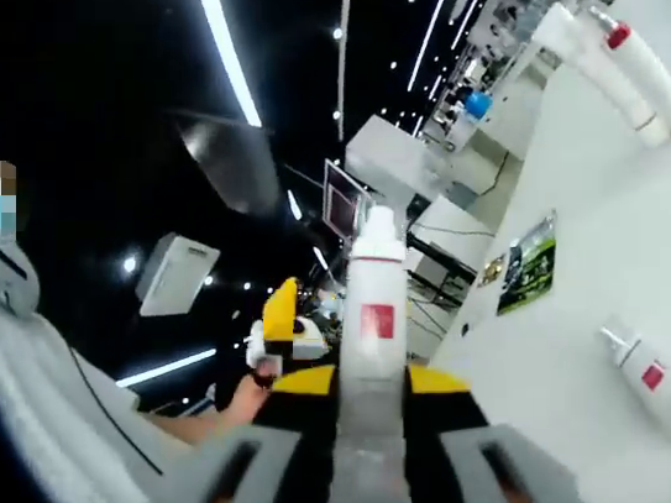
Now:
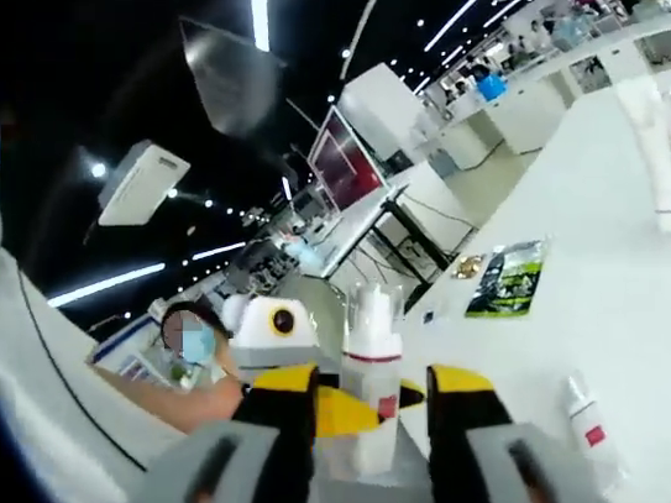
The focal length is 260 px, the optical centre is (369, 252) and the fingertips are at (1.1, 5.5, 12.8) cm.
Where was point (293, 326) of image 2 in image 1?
[304, 331]
